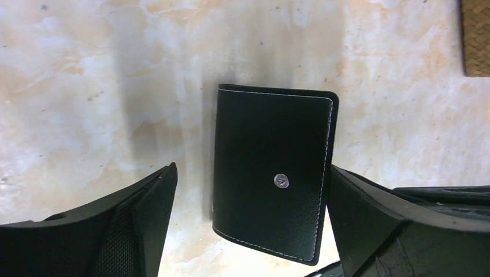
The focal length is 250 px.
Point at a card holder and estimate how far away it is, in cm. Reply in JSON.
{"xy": [276, 121], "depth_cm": 14.0}
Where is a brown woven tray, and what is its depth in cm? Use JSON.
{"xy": [478, 69], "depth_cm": 26.7}
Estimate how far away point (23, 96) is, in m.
0.122
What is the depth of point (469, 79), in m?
0.294
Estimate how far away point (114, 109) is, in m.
0.141
